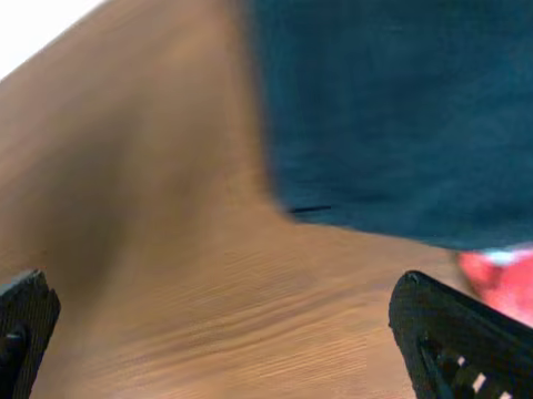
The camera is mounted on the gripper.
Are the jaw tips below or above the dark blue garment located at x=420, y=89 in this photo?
In the photo, the jaw tips are below the dark blue garment located at x=420, y=89.
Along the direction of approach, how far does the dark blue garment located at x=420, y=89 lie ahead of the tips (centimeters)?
21.3 centimeters more.
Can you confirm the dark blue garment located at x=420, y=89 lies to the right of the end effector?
Yes.
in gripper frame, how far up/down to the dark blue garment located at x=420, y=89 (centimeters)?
The gripper should go 3.4 centimeters up.
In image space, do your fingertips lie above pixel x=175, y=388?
Yes.
